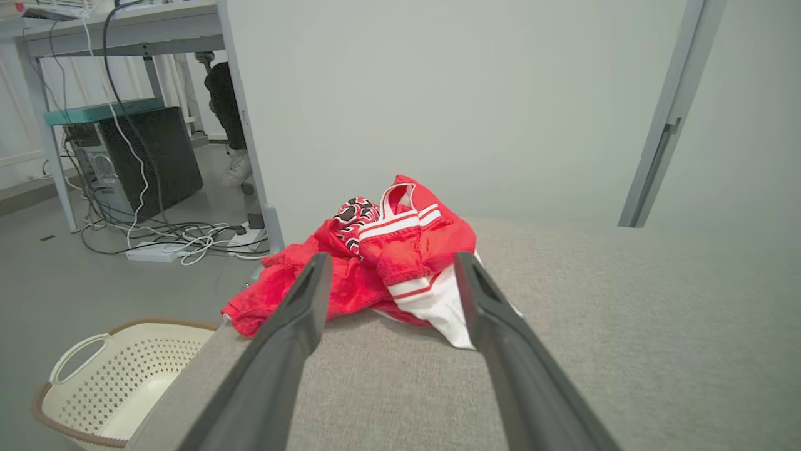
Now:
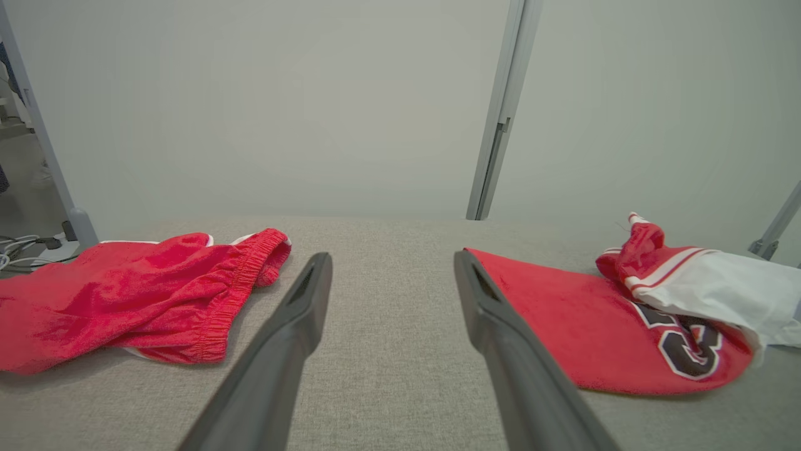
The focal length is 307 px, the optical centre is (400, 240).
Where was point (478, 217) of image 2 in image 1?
[633, 223]
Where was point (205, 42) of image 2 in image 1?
[380, 65]
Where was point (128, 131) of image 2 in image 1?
[313, 142]
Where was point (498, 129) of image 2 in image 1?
[665, 131]
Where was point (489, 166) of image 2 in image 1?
[650, 171]
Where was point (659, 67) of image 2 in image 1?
out of view
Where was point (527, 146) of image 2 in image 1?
[700, 149]
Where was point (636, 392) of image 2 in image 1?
out of view
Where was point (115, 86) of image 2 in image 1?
[307, 106]
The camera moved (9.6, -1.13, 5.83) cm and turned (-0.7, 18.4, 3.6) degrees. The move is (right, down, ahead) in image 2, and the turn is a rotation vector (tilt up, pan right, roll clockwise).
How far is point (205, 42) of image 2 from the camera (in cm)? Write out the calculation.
In image 1: (380, 65)
Lens distortion: too large to triangulate
Estimated depth ~ 58.8 cm
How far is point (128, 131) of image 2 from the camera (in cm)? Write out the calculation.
In image 1: (313, 142)
Lens distortion: too large to triangulate
Estimated depth ~ 64.6 cm
